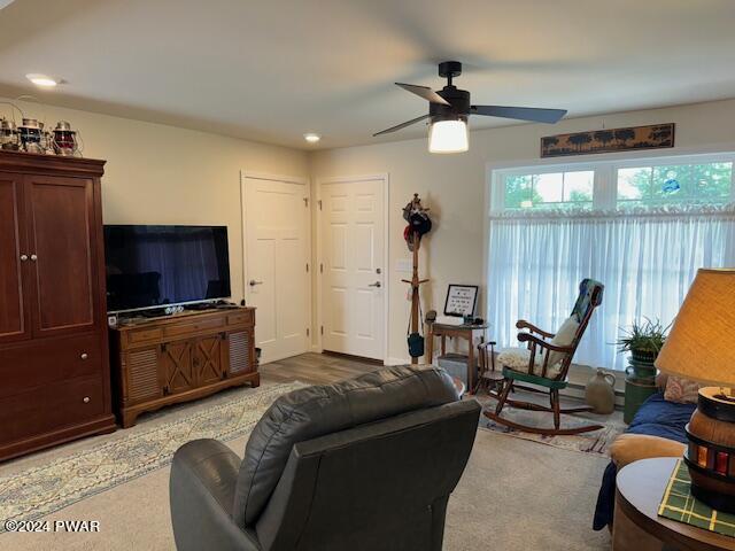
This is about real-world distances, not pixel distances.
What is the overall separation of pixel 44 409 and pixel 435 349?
3.39 meters

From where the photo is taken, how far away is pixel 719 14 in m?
2.17

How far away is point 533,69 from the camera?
2926 millimetres

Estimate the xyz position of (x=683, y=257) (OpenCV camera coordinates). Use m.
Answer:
(2.45, -0.14, 3.80)

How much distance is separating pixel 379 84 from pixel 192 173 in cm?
228

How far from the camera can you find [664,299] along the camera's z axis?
3.91 m

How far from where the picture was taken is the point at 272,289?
217 inches

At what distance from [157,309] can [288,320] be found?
1.83 metres

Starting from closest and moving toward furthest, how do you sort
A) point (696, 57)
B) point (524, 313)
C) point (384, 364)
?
point (696, 57), point (524, 313), point (384, 364)

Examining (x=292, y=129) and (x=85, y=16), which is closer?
(x=85, y=16)

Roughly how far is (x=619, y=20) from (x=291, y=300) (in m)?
4.33

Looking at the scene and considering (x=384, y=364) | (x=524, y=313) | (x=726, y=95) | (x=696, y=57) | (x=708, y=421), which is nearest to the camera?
(x=708, y=421)

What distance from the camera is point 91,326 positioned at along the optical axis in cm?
346

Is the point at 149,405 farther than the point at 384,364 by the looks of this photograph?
No

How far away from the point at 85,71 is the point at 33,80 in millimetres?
441

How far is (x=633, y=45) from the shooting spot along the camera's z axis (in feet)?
8.30

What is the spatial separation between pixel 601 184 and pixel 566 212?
0.36 meters

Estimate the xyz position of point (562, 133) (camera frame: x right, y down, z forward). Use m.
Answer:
(1.70, -1.24, 4.29)

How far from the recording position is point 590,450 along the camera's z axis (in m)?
3.30

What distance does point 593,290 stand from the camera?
3.47m

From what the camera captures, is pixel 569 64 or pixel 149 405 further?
pixel 149 405

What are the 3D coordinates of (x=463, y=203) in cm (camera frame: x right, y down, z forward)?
(95, -71, 487)

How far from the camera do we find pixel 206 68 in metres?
2.86
